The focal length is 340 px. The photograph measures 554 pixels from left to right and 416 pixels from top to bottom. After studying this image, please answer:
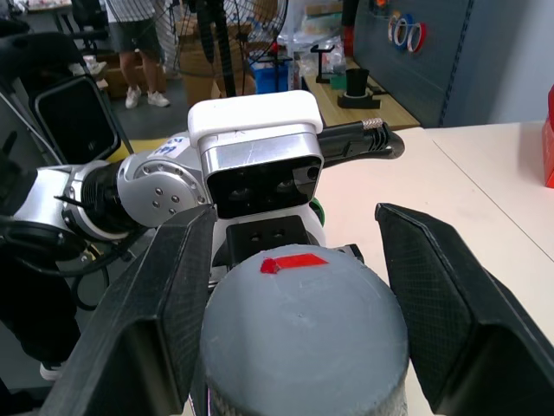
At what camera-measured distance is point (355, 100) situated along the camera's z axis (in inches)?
45.87

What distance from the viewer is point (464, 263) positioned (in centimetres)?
6.5

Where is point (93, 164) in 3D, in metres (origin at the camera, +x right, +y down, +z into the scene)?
(-0.144, -0.032, 0.270)

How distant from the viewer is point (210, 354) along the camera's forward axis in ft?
0.24

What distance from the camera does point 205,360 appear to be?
0.243ft

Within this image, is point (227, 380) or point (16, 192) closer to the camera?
point (227, 380)

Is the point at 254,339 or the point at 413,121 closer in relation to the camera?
the point at 254,339

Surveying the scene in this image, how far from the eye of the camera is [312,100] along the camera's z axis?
0.399 ft

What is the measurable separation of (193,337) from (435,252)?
0.05 metres

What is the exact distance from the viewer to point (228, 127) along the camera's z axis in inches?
4.45

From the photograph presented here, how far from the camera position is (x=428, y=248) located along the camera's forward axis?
7.1 centimetres

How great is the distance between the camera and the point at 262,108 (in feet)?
0.39

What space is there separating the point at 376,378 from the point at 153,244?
5.2 cm

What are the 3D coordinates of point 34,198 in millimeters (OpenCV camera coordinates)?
(-184, -5, 259)

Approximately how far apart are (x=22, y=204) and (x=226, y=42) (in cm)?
101.3

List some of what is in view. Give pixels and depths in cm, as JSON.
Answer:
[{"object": "lid", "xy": [302, 333], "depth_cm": 7.2}]

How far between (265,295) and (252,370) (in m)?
0.02

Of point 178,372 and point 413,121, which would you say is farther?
point 413,121
